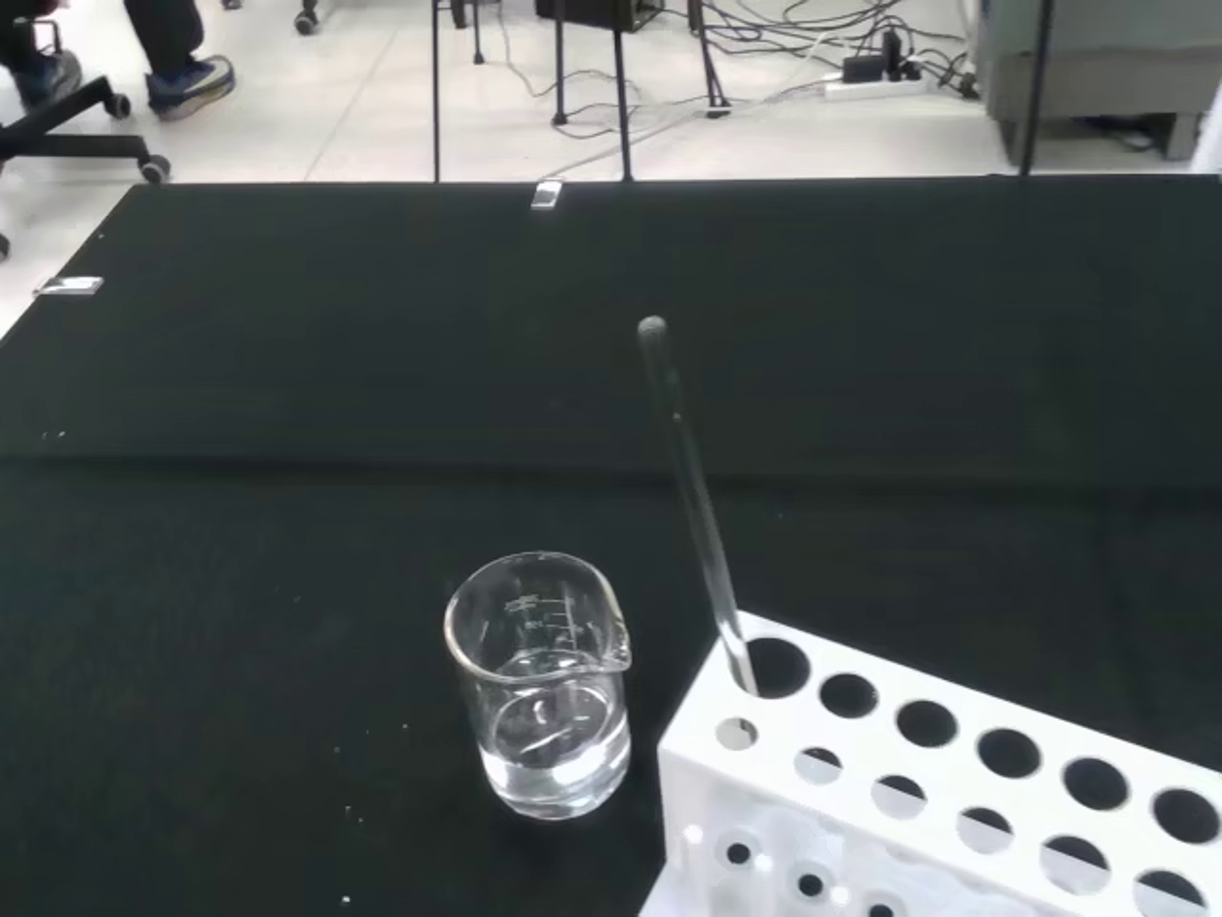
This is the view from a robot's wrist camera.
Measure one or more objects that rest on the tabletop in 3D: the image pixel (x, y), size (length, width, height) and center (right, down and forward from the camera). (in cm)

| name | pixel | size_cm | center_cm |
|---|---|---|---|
| glass beaker | [539, 642] | [6.6, 6.5, 9.9] | [-2.7, 9.7, 48.3] |

